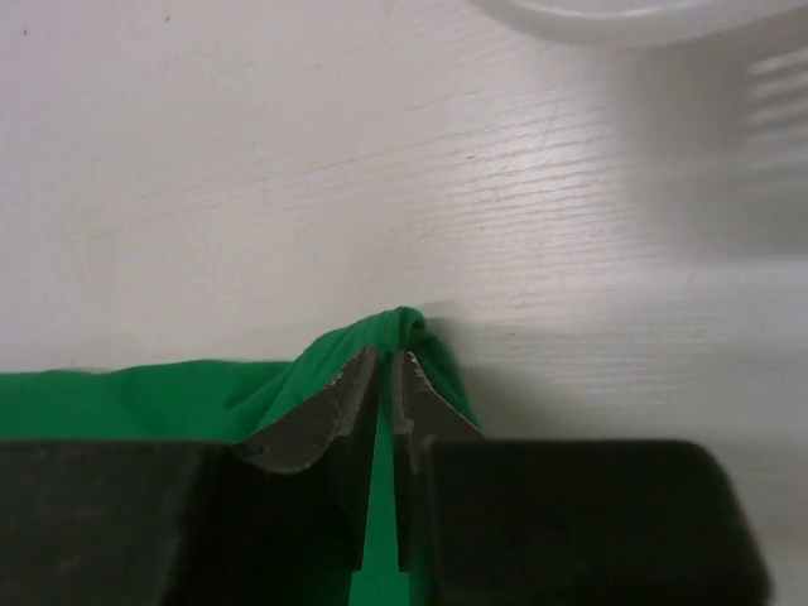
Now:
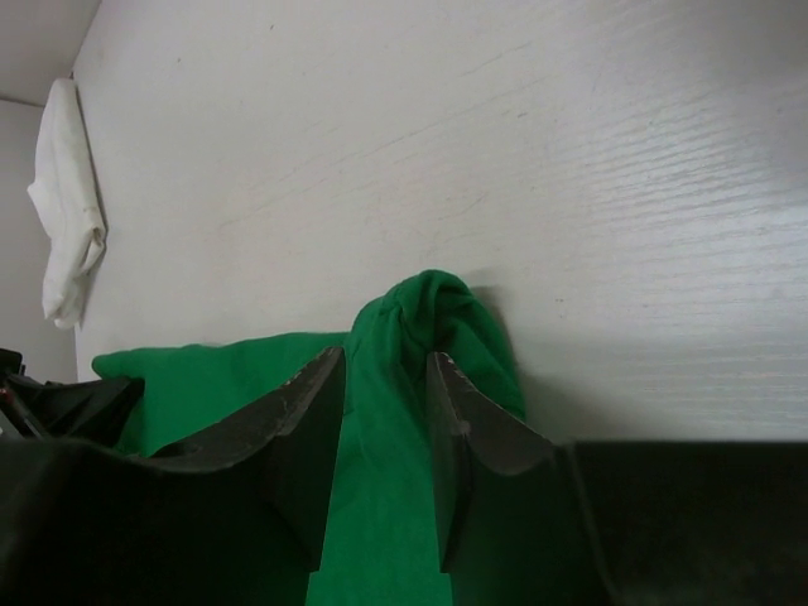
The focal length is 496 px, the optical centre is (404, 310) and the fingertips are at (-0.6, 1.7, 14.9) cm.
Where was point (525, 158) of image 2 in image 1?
[475, 199]
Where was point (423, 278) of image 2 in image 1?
[399, 314]
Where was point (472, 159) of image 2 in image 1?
[419, 194]
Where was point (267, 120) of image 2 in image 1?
[162, 122]
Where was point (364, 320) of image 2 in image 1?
[324, 349]
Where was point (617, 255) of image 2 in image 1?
[565, 295]
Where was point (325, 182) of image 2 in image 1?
[242, 199]
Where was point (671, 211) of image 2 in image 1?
[613, 260]
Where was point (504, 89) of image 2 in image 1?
[453, 129]
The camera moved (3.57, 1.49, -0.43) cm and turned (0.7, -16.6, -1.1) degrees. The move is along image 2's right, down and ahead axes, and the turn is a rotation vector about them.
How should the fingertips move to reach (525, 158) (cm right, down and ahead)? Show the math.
Match in image 1: (475, 199)
Lens distortion: small
Corrected for the turn = (475, 199) rotated by (-0.7, 16.6, 1.1) degrees = (635, 199)
Parallax in x = 635 − 525 = 110 px
Pixels from centre = 635 − 404 = 231 px
Depth = (focal length × move right − pixels from centre × move ahead) ÷ parallax = (496 × 3.57 − 231 × (-0.43)) ÷ 110 = (1770.72 − (-99.33)) ÷ 110 = 1870.05 ÷ 110 = 17.0 cm
Right of the camera = (x − centre x) × depth ÷ focal length = (525 − 404) × 17.0 ÷ 496 = 4.1 cm
Down from the camera = (y − centre y) × depth ÷ focal length = (158 − 310) × 17.0 ÷ 496 = -5.2 cm
From the fingertips = (right, down, depth) − fingertips = (4.1, -5.2, 17.0) − (-0.6, 1.7, 14.9) = (4.7, -6.9, 2.1) cm
Between the fingers? no
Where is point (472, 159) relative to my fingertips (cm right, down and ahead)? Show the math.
Match in image 1: (419, 194)
Lens distortion: small
Corrected for the turn = (419, 194) rotated by (-0.7, 16.6, 1.1) degrees = (570, 196)
Parallax in x = 570 − 472 = 98 px
Pixels from centre = 570 − 404 = 166 px
Depth = (focal length × move right − pixels from centre × move ahead) ÷ parallax = (496 × 3.57 − 166 × (-0.43)) ÷ 98 = (1770.72 − (-71.38)) ÷ 98 = 1842.1 ÷ 98 = 18.8 cm
Right of the camera = (x − centre x) × depth ÷ focal length = (472 − 404) × 18.8 ÷ 496 = 2.6 cm
Down from the camera = (y − centre y) × depth ÷ focal length = (159 − 310) × 18.8 ÷ 496 = -5.7 cm
From the fingertips = (right, down, depth) − fingertips = (2.6, -5.7, 18.8) − (-0.6, 1.7, 14.9) = (3.2, -7.4, 3.9) cm
Between the fingers? no
